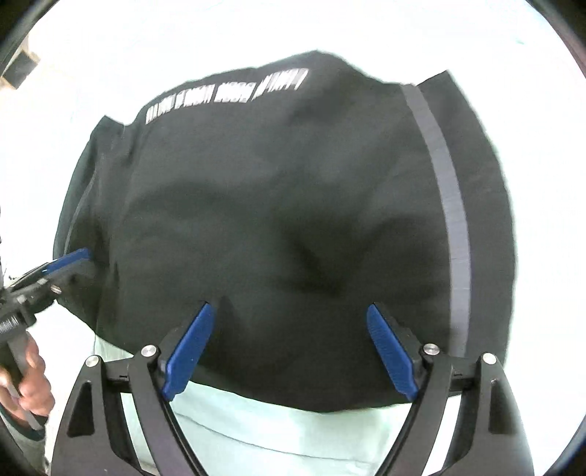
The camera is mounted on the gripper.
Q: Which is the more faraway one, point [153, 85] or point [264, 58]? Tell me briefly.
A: Point [153, 85] is further.
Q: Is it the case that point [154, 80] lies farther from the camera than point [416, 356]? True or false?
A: True.
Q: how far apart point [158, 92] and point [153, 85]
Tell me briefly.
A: Approximately 2.5 inches.
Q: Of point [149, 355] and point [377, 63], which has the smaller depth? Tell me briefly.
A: Closer: point [149, 355]
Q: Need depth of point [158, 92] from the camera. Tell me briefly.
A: Depth: 12.8 inches.
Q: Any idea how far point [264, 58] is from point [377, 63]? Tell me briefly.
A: It comes to 7.3 inches.
